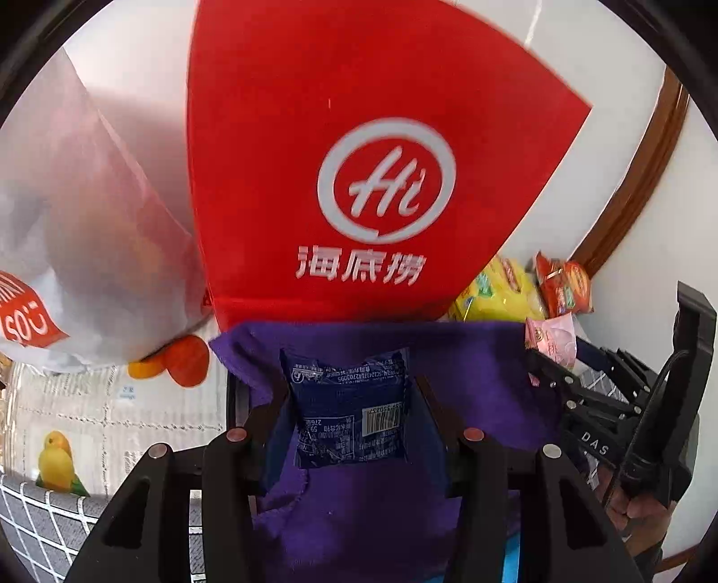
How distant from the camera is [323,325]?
22.2 centimetres

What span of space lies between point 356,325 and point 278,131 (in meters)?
0.161

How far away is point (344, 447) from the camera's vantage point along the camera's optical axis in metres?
0.108

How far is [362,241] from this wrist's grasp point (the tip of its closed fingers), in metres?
0.095

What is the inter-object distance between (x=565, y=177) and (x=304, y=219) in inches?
17.37

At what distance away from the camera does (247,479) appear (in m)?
0.061

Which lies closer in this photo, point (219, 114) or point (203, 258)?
point (219, 114)

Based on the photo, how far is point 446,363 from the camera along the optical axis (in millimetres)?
265

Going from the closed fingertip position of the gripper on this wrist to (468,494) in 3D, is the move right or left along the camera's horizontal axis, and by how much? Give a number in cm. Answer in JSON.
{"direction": "right", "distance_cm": 2.9}

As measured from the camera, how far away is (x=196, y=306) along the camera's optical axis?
0.720 feet

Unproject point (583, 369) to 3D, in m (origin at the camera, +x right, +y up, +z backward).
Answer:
(0.366, -0.093, -0.320)

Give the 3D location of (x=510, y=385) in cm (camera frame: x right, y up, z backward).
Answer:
(17.5, -8.3, -26.6)

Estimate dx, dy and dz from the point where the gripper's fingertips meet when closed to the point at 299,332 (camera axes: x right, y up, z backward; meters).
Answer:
(-0.043, 0.018, -0.085)

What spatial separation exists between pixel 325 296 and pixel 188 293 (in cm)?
11.8

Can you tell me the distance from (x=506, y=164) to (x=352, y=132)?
0.328 feet

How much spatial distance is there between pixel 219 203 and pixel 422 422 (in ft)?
0.482

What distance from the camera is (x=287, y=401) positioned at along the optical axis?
97 mm

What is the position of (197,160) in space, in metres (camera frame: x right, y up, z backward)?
(-0.079, 0.076, -0.108)

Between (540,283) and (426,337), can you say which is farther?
(540,283)

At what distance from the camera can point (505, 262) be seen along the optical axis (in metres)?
0.349

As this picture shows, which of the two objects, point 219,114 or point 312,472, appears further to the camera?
point 312,472

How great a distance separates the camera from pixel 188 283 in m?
0.201

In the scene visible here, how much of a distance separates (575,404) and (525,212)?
0.142 metres

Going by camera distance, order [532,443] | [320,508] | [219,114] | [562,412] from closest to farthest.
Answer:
[219,114]
[562,412]
[320,508]
[532,443]

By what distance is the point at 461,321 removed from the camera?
10.55 inches

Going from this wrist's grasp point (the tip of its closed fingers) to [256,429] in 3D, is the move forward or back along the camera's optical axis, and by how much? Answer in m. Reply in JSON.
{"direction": "back", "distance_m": 0.053}

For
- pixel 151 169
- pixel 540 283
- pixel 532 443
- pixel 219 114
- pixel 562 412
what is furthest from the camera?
pixel 540 283
